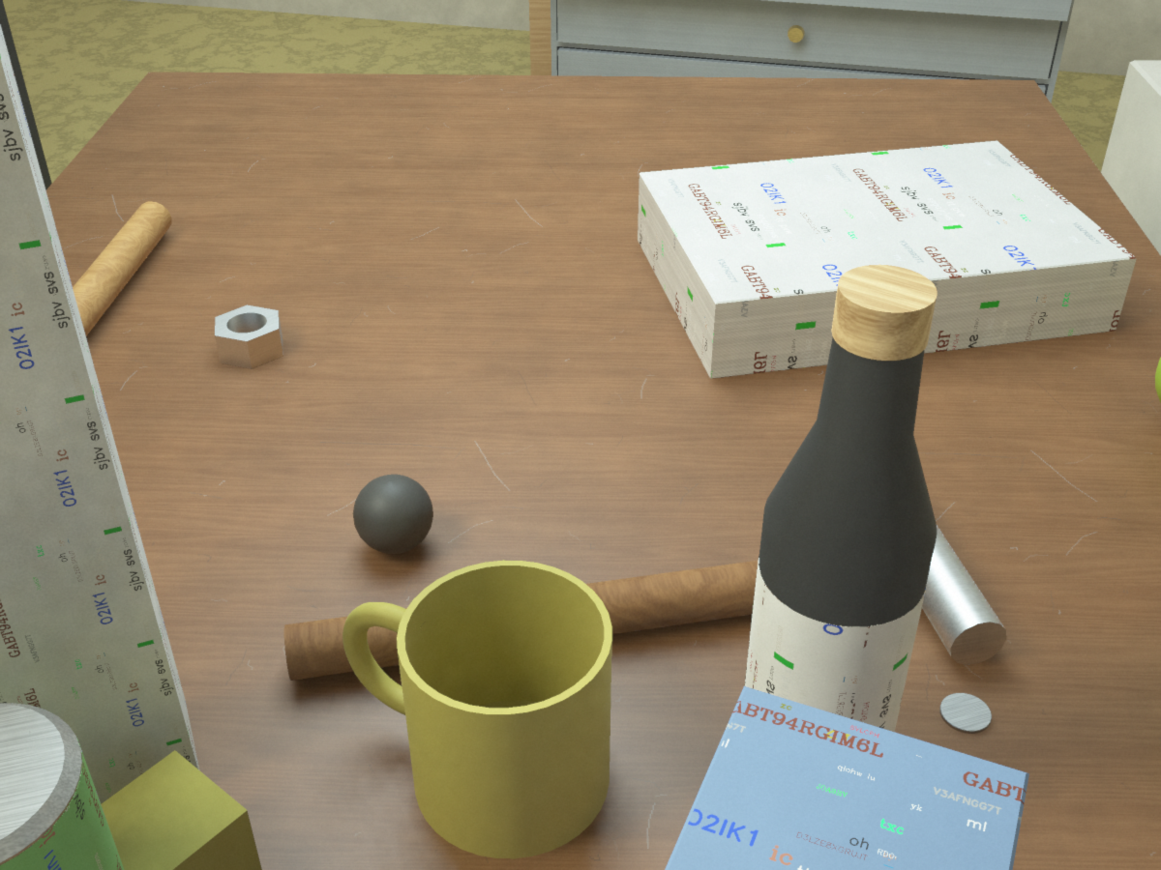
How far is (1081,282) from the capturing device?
2.554ft

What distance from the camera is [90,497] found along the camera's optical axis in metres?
0.423

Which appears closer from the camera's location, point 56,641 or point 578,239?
point 56,641

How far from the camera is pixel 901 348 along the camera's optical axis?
1.257 ft

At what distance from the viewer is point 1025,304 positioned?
779 millimetres

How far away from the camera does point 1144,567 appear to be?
626 millimetres

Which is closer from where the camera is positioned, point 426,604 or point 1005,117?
point 426,604

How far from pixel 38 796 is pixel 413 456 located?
0.353 meters

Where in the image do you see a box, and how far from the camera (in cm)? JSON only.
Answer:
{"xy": [845, 213], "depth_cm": 82.6}

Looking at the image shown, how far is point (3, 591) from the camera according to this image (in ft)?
1.410

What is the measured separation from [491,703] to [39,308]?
0.262m

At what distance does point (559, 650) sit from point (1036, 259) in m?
0.430

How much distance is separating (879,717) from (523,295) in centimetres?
45.5

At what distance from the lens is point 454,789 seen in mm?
473

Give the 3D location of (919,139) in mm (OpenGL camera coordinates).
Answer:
(285, 249, -1057)

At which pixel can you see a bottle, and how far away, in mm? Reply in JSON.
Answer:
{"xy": [851, 516], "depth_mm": 413}

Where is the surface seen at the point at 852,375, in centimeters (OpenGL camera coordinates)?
(8.5, 1.9, -39.3)

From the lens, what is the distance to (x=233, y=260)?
2.910 ft

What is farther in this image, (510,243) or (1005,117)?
(1005,117)
